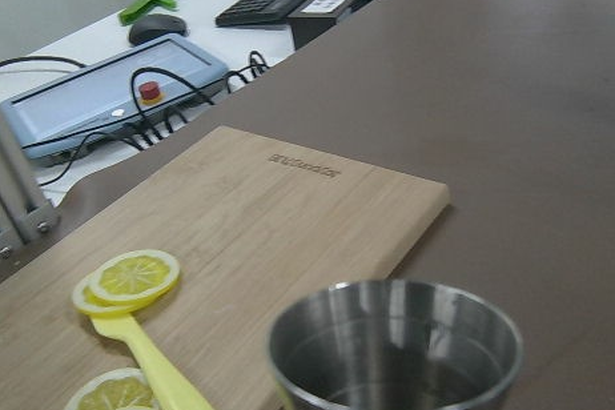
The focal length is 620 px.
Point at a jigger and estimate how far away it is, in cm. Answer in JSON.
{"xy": [394, 372], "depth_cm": 14.5}
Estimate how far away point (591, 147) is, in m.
0.50
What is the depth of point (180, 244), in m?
0.45
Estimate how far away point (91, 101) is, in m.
0.89
